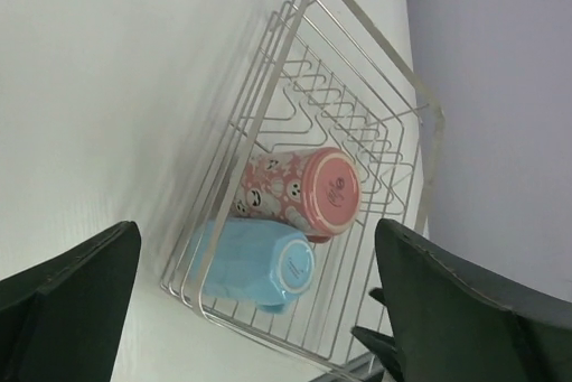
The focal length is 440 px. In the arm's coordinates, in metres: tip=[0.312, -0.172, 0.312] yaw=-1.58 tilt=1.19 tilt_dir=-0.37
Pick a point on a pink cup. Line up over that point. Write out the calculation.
Pink cup: pixel (306, 188)
Going straight down, the gripper lands at: (28, 245)
Error right in the image ≈ 0.193 m
Error up in the image ≈ 0.052 m
Image right, in the arm's axes = (cos(yaw), sin(yaw)) = (cos(-1.58), sin(-1.58)) = (-0.009, -1.000)
Image up, in the arm's axes = (-sin(yaw), cos(yaw)) = (1.000, -0.009)
Move = error right · image right + error up · image up = 0.193 · (-0.009, -1.000) + 0.052 · (1.000, -0.009) = (0.050, -0.193) m
New position = tip + move = (0.312, -0.172) + (0.050, -0.193) = (0.362, -0.365) m
Length of the move = √(0.050² + (-0.193)²) = 0.199 m
Lined up before moving (within 0.02 m)? 0.199 ≥ 0.02, so no
